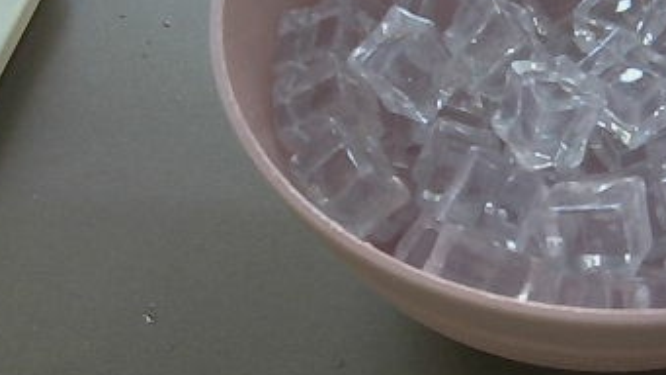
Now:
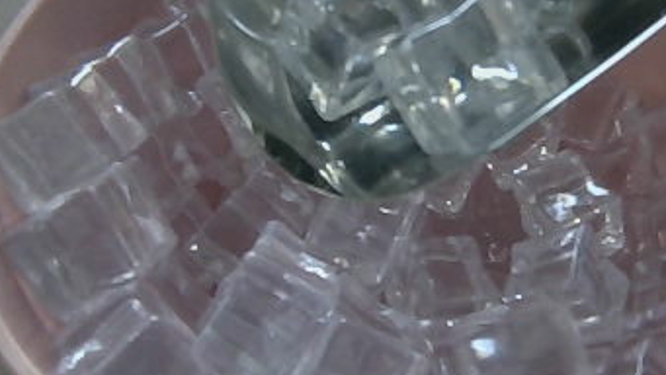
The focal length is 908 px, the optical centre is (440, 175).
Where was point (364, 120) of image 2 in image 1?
moved
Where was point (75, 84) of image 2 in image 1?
moved
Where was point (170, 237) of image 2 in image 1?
moved
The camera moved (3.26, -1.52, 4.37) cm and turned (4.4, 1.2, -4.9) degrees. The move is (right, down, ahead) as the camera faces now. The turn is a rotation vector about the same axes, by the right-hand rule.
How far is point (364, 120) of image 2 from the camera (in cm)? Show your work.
Match in image 1: it moved, so can't triangulate
Depth by eye ≈ 20.4 cm
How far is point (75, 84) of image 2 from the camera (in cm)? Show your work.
Match in image 1: it moved, so can't triangulate
Depth by eye ≈ 20.6 cm
